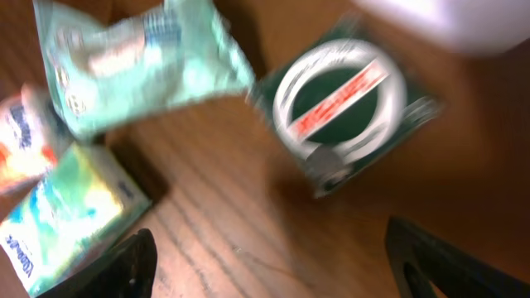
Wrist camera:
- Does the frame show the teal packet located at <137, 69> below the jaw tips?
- No.
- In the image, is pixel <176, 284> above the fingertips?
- No.
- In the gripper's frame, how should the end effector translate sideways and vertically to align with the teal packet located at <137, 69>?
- Shift 6.3 cm to the left and 5.1 cm up.
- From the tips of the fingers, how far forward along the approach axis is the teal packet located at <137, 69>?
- Still 6.6 cm.
